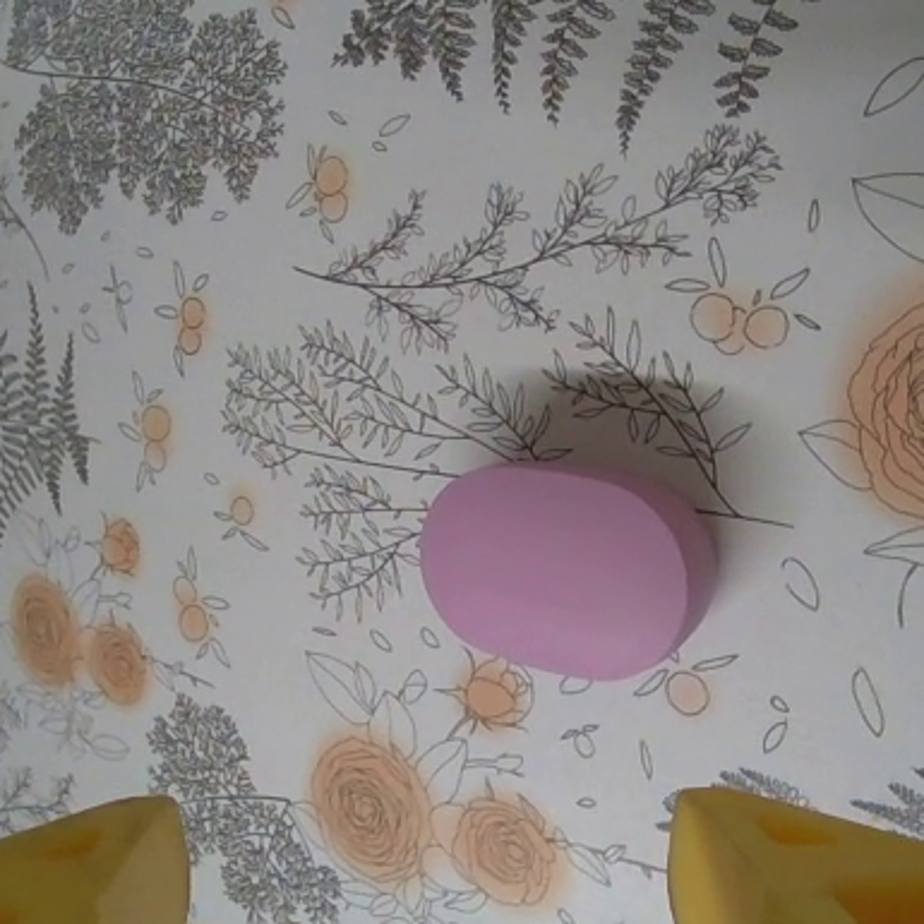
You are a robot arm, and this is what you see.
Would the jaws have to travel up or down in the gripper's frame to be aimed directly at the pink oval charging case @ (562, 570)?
down
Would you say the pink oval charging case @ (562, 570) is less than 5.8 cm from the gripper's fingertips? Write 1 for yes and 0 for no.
0
